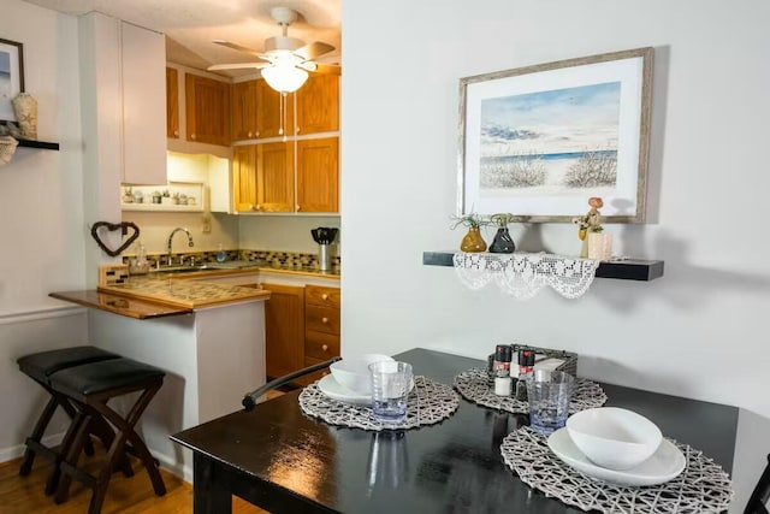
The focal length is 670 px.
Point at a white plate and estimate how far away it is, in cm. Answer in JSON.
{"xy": [627, 477], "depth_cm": 116.1}
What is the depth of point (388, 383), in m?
1.46
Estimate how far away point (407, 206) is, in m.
2.11
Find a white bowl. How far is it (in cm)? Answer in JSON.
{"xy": [614, 436], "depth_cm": 131.1}
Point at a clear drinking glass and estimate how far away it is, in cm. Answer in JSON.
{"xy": [549, 399], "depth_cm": 140.6}
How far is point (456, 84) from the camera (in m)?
1.97
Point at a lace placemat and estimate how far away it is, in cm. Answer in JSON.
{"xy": [361, 417], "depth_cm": 146.9}
